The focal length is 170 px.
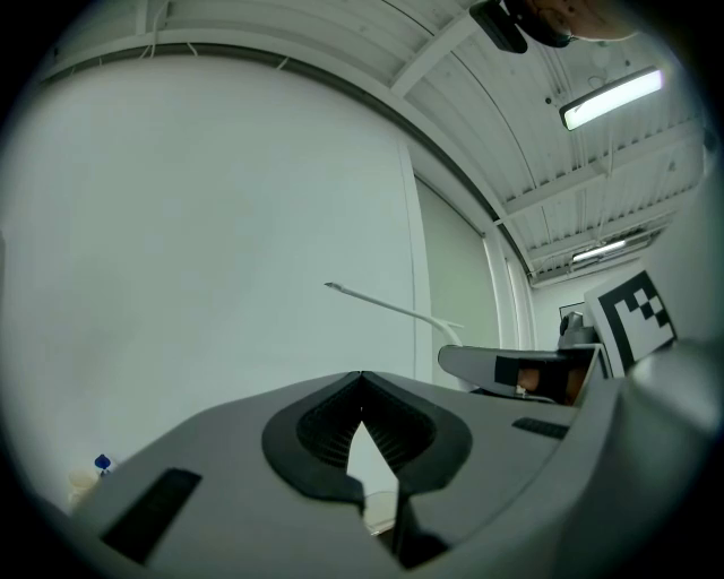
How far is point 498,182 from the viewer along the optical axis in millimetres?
1394

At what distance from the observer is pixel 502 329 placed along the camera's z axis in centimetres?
144.5

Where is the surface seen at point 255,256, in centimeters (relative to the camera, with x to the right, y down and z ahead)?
(-23.0, -7.1, 32.9)

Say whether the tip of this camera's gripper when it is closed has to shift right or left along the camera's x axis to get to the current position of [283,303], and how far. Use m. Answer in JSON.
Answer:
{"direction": "left", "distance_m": 0.176}

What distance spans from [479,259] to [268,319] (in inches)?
72.37

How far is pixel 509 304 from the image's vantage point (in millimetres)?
1456

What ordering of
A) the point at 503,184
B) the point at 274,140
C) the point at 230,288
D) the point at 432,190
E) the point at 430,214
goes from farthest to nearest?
the point at 503,184
the point at 432,190
the point at 430,214
the point at 274,140
the point at 230,288

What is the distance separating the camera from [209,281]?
0.886 ft

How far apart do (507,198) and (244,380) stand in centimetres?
271.8

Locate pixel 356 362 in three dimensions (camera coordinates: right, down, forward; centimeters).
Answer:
(-1.3, 18.2, 40.2)

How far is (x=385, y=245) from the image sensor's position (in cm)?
54.6

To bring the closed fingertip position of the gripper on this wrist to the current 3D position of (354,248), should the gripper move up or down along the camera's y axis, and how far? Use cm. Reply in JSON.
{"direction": "up", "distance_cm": 17.0}

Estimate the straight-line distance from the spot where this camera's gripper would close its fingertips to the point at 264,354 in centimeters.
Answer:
28.8

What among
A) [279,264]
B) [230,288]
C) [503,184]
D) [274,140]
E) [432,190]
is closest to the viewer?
[230,288]

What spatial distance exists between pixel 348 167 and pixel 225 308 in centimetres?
59.3

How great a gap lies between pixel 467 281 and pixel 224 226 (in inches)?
56.69

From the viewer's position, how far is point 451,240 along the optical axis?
1.208m

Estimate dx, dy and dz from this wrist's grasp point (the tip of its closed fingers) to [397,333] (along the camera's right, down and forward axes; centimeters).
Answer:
(9.7, 7.8, 38.2)

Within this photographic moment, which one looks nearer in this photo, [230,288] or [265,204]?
[230,288]

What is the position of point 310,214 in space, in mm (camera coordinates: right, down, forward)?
(-138, -200, 423)

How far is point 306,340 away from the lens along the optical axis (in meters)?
0.351

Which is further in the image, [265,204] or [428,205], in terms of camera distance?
[428,205]

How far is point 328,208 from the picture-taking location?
45.9 cm

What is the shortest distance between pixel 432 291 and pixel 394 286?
17.68 inches

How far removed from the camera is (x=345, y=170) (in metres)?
0.534

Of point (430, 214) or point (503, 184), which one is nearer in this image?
point (430, 214)

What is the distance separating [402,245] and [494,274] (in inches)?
66.96
